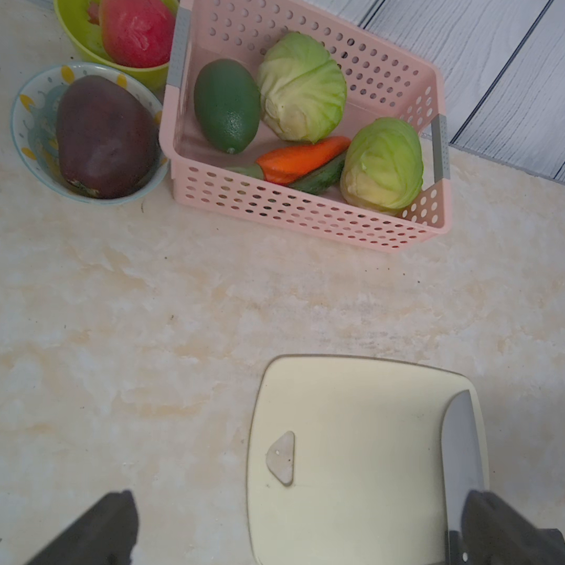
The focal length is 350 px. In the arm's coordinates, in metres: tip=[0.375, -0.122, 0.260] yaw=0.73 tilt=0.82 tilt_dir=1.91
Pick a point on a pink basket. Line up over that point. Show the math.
Pink basket: pixel (233, 18)
Where the gripper would land: (181, 427)
Offset right in the image ≈ 0.019 m
Offset up in the image ≈ 0.387 m
Image right, in the arm's axes = (cos(yaw), sin(yaw)) = (cos(0.73), sin(0.73)) = (0.745, 0.667)
Image up, in the arm's axes = (-sin(yaw), cos(yaw)) = (-0.667, 0.745)
Move = offset right × image right + offset up × image up = 0.019 × (0.745, 0.667) + 0.387 × (-0.667, 0.745) = (-0.244, 0.301) m
Goal = tip + move = (0.375, -0.122) + (-0.244, 0.301) = (0.131, 0.179) m
Distance to move = √((-0.244)² + 0.301²) = 0.387 m
Lined up before the move (within 0.02 m)? 0.387 ≥ 0.02, so no
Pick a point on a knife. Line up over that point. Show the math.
Knife: pixel (460, 442)
Where the gripper would land: (181, 427)
Offset right in the image ≈ 0.321 m
Offset up in the image ≈ -0.025 m
Image right, in the arm's axes = (cos(yaw), sin(yaw)) = (cos(0.73), sin(0.73)) = (0.745, 0.667)
Image up, in the arm's axes = (-sin(yaw), cos(yaw)) = (-0.667, 0.745)
Move = offset right × image right + offset up × image up = 0.321 × (0.745, 0.667) + (-0.025) × (-0.667, 0.745) = (0.256, 0.195) m
Goal = tip + move = (0.375, -0.122) + (0.256, 0.195) = (0.631, 0.073) m
Distance to move = √(0.256² + 0.195²) = 0.322 m
Lined up before the move (within 0.02 m)? 0.322 ≥ 0.02, so no
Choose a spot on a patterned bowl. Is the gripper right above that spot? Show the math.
Patterned bowl: pixel (37, 101)
Where the gripper would land: (181, 427)
Offset right in the image ≈ -0.137 m
Offset up in the image ≈ 0.242 m
Image right, in the arm's axes = (cos(yaw), sin(yaw)) = (cos(0.73), sin(0.73)) = (0.745, 0.667)
Image up, in the arm's axes = (-sin(yaw), cos(yaw)) = (-0.667, 0.745)
Move = offset right × image right + offset up × image up = -0.137 × (0.745, 0.667) + 0.242 × (-0.667, 0.745) = (-0.263, 0.089) m
Goal = tip + move = (0.375, -0.122) + (-0.263, 0.089) = (0.112, -0.033) m
Distance to move = √((-0.263)² + 0.089²) = 0.278 m
Lined up (within 0.02 m)? 0.278 ≥ 0.02, so no
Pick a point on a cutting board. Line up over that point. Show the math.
Cutting board: pixel (355, 518)
Where the gripper would land: (181, 427)
Offset right in the image ≈ 0.174 m
Offset up in the image ≈ -0.085 m
Image right, in the arm's axes = (cos(yaw), sin(yaw)) = (cos(0.73), sin(0.73)) = (0.745, 0.667)
Image up, in the arm's axes = (-sin(yaw), cos(yaw)) = (-0.667, 0.745)
Move = offset right × image right + offset up × image up = 0.174 × (0.745, 0.667) + (-0.085) × (-0.667, 0.745) = (0.186, 0.053) m
Goal = tip + move = (0.375, -0.122) + (0.186, 0.053) = (0.561, -0.069) m
Distance to move = √(0.186² + 0.053²) = 0.193 m
Lined up before the move (within 0.02 m)? 0.193 ≥ 0.02, so no
